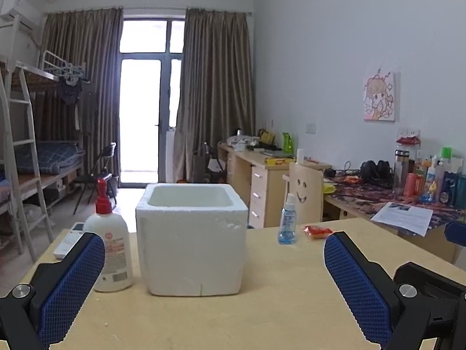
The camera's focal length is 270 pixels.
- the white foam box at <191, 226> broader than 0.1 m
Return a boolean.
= True
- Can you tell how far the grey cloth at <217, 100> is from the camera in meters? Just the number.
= 3.79
